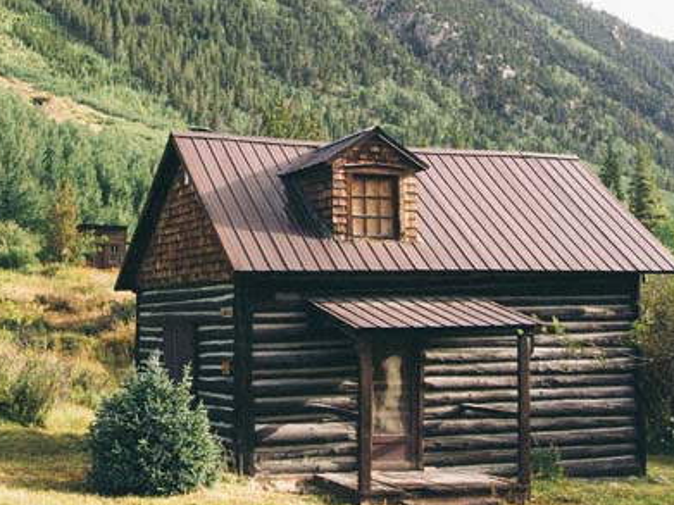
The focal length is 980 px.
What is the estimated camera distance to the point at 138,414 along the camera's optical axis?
43.9 feet

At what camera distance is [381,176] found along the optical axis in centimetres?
1661

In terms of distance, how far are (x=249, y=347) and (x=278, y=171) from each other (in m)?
3.86

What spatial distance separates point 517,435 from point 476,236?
11.8 ft

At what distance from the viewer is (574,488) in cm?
1625

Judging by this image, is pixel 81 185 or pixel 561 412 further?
pixel 81 185

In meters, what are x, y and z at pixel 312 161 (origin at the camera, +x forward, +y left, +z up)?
(16.46, 0.42, 1.53)

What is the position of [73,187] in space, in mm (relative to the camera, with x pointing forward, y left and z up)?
(52761, 14398, 3574)

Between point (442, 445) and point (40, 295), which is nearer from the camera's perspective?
point (442, 445)

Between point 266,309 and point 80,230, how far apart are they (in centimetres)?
3648

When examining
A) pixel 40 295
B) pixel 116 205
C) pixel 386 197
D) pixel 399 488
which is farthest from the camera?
pixel 116 205

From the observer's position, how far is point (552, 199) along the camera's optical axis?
63.0ft

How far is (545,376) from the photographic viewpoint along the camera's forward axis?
17.3 m

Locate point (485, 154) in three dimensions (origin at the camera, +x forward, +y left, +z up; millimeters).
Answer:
(20199, -2995, 1990)

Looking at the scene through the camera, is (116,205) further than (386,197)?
Yes

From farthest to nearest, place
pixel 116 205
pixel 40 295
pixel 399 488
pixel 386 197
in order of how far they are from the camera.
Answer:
pixel 116 205
pixel 40 295
pixel 386 197
pixel 399 488

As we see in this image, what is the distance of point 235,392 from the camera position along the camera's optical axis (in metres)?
15.0

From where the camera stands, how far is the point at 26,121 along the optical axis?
6267 centimetres

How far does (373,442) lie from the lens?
15.7 metres

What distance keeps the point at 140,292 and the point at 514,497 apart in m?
8.64

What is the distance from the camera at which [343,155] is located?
16073 millimetres

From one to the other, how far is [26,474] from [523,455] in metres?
7.45

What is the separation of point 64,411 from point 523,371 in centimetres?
1125
